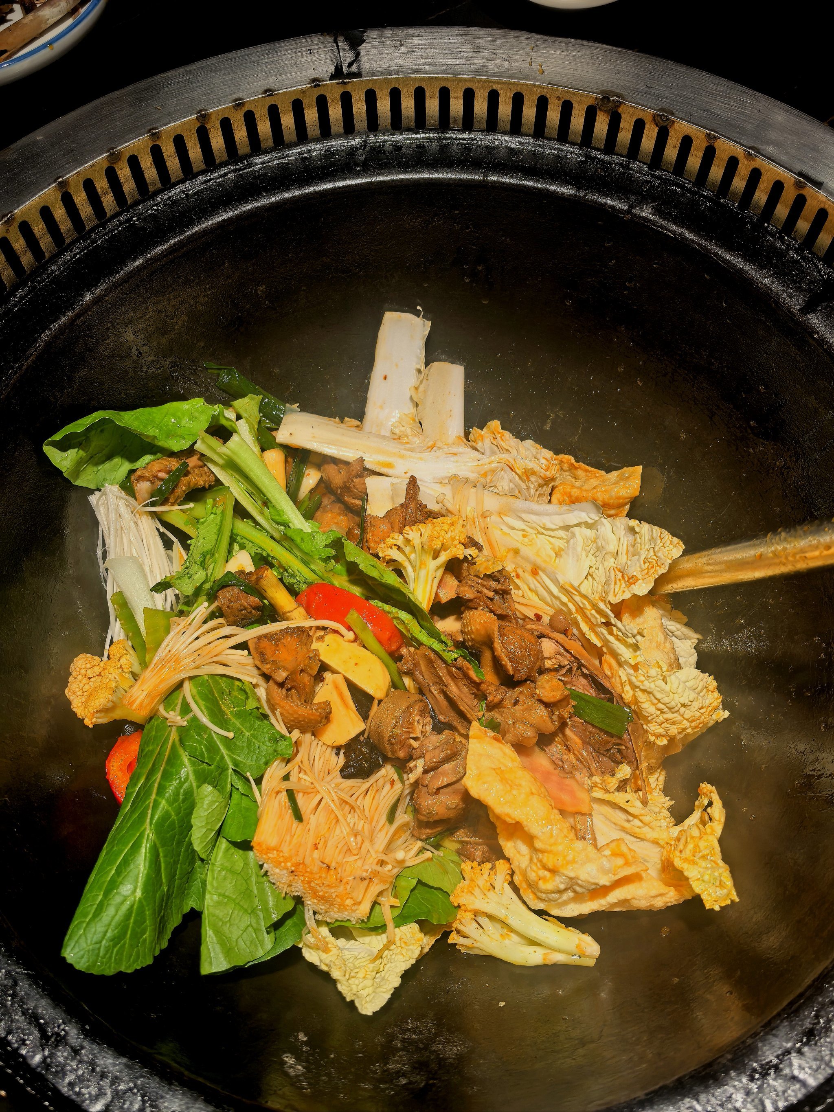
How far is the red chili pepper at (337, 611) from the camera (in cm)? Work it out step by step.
Edges: (299, 594), (403, 642)
Actual size ≈ 6.9 cm
Size in pixels = √((403 - 299)² + (642 - 594)²) = 115 px
Focal length ≈ 870 px
Distance from the camera = focal length · actual size / size in pixels = 870 · 6.9 / 115 = 52.2 cm
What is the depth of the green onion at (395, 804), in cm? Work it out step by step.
Edges: (398, 767), (391, 823)
Actual size ≈ 3.2 cm
Size in pixels = √((398 - 391)² + (823 - 767)²) = 56 px
Distance from the camera = focal length · actual size / size in pixels = 870 · 3.2 / 56 = 49.7 cm
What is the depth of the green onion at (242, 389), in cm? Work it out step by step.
Edges: (204, 363), (283, 416)
Actual size ≈ 6.7 cm
Size in pixels = √((283 - 204)² + (416 - 363)²) = 95 px
Distance from the camera = focal length · actual size / size in pixels = 870 · 6.7 / 95 = 61.4 cm
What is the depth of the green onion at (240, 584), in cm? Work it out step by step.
Edges: (210, 588), (262, 597)
Actual size ≈ 2.9 cm
Size in pixels = √((262 - 210)² + (597 - 588)²) = 53 px
Distance from the camera = focal length · actual size / size in pixels = 870 · 2.9 / 53 = 47.6 cm
